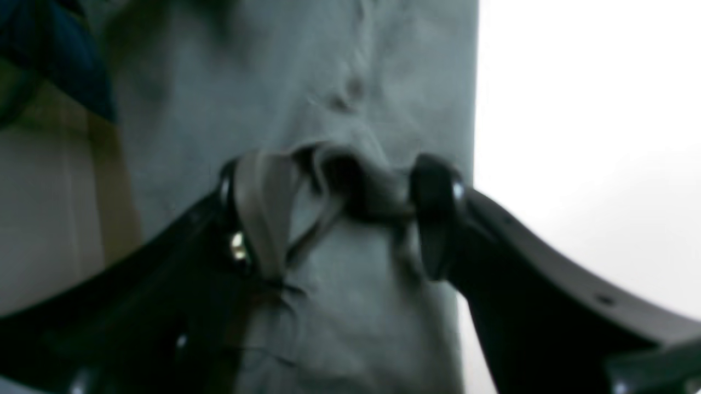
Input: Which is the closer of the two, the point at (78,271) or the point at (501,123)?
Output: point at (501,123)
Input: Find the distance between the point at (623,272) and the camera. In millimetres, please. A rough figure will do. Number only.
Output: 128
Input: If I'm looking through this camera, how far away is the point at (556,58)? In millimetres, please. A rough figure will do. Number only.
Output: 146
